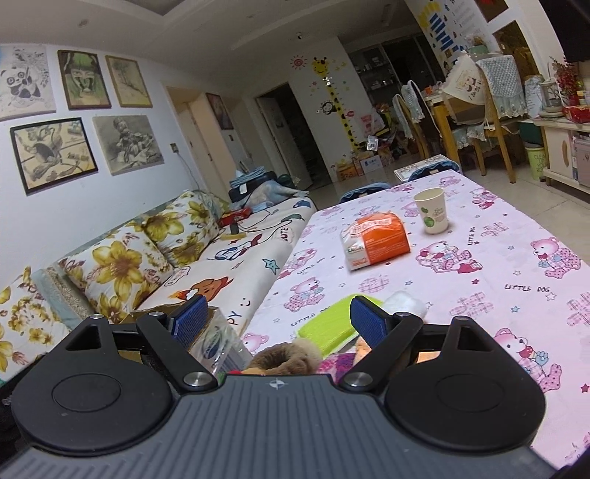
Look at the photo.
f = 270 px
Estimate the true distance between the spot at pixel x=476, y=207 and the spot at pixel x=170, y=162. 1.80 metres.
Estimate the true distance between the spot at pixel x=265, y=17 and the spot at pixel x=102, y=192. 2.07 metres.
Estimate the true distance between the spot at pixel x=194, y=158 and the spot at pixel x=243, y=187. 0.55 metres.
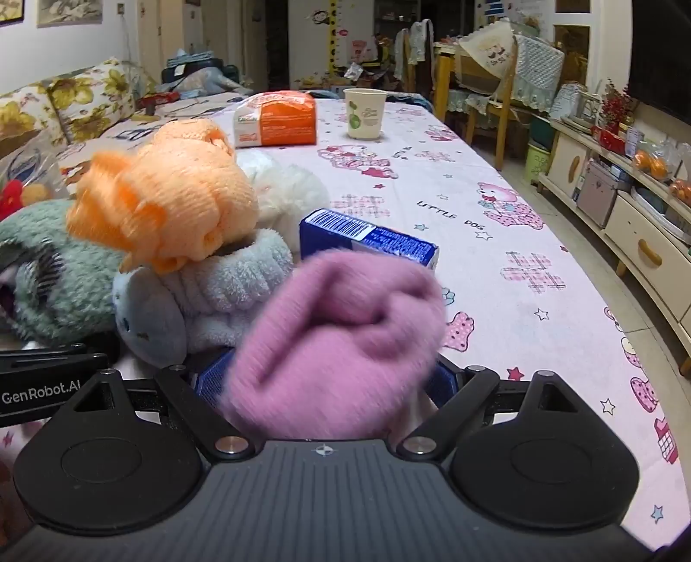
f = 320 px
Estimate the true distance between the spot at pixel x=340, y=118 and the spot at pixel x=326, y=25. 3.19 metres.
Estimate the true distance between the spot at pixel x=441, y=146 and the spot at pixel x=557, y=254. 0.27 metres.
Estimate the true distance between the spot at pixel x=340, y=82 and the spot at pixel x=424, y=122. 3.00 metres.
